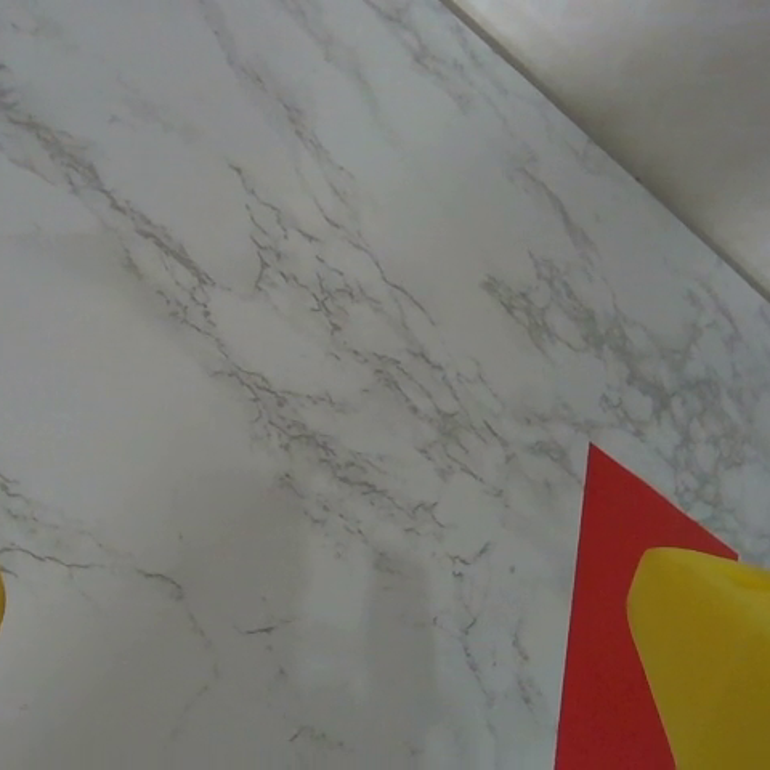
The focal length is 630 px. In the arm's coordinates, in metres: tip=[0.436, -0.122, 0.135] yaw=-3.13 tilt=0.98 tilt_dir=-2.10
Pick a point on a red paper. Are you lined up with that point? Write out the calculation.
Red paper: pixel (608, 729)
Going straight down, the gripper lands at: (72, 566)
Gap right in the picture: about 0.284 m
Gap up in the picture: about -0.081 m
Picture right, in the arm's axes = (cos(yaw), sin(yaw)) = (cos(-3.13), sin(-3.13)) = (-1.000, -0.012)
Picture up, in the arm's axes = (-sin(yaw), cos(yaw)) = (0.012, -1.000)
Move = gap right * picture right + gap up * picture up = 0.284 * (-1.000, -0.012) + (-0.081) * (0.012, -1.000) = (-0.285, 0.078) m
Target = tip + move = (0.436, -0.122) + (-0.285, 0.078) = (0.151, -0.044) m
Length of the move = sqrt((-0.285)^2 + 0.078^2) = 0.295 m
Lined up (within 0.02 m)? 0.295 >= 0.02, so no
